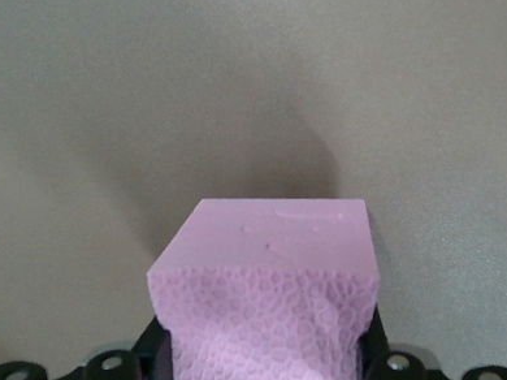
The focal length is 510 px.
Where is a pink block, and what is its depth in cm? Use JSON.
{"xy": [264, 284], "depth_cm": 12.7}
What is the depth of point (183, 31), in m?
0.20
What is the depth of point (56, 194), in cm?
20.9
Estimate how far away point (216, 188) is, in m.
0.21
